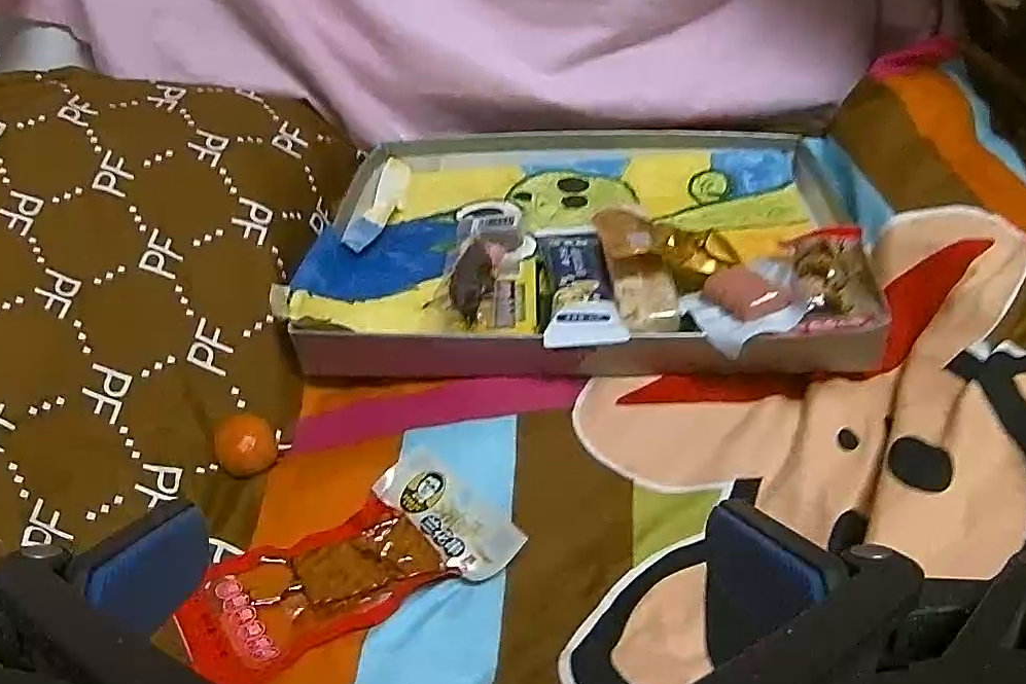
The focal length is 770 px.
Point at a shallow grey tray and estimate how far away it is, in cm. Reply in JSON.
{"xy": [448, 354], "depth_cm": 43.8}
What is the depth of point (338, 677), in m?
0.307
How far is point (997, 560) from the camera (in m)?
0.264
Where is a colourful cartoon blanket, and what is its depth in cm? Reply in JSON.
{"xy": [910, 435], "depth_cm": 34.8}
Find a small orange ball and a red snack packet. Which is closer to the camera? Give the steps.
Small orange ball: pixel (244, 443), depth ≈ 41.1 cm
Red snack packet: pixel (303, 588), depth ≈ 34.7 cm
Depths: 34.7 < 41.1
Answer: red snack packet
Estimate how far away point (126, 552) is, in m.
0.098
